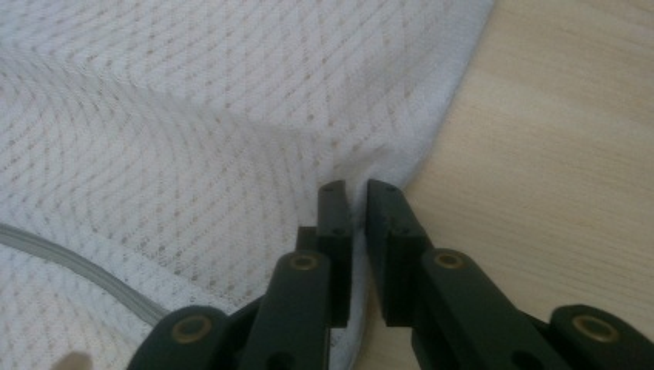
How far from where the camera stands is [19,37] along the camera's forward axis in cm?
13.1

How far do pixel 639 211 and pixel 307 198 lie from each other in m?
0.11

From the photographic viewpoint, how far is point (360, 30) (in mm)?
116

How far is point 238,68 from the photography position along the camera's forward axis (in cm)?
12.1

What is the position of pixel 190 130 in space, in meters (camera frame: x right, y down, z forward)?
(-0.045, -0.018, 0.112)

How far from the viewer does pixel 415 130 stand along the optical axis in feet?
0.36

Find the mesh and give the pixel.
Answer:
[193, 116]

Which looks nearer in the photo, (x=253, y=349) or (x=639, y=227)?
(x=253, y=349)

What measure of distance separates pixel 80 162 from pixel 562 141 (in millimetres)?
179

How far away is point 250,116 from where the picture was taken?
12.1 centimetres

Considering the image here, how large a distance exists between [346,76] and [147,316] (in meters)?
0.11

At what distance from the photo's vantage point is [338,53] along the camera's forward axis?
4.64 inches

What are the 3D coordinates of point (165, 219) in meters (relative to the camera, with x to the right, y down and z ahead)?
(-0.055, 0.012, 0.114)

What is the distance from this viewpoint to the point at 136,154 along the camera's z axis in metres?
0.11

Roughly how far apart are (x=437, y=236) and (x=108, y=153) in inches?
4.95

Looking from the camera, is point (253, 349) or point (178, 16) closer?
point (253, 349)

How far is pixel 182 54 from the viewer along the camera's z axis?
0.407 feet
